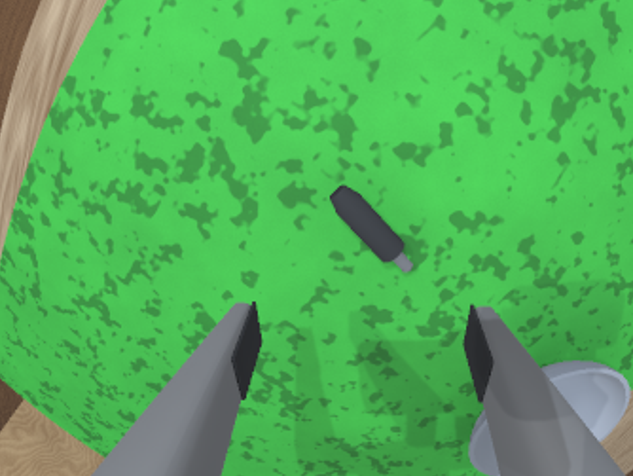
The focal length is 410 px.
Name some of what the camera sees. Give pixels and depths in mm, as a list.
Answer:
- plug (370, 226): 163 mm

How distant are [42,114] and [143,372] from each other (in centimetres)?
15.8

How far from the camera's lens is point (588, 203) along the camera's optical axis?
0.530ft

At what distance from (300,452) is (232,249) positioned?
15.6cm

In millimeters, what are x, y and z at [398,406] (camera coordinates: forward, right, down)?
(225, 46, 100)

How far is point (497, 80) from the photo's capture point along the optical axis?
0.469ft

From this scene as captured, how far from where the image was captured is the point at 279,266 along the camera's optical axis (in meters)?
0.189

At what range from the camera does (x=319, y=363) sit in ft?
0.701

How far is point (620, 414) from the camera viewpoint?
188 mm

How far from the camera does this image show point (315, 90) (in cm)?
15.3

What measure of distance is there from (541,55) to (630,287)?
140mm

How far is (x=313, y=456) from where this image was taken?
255 millimetres

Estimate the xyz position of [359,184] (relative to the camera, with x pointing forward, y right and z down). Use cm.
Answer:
(16.8, 1.8, -2.2)

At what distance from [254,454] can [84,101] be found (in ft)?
0.787

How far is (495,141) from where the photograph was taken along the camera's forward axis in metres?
0.154
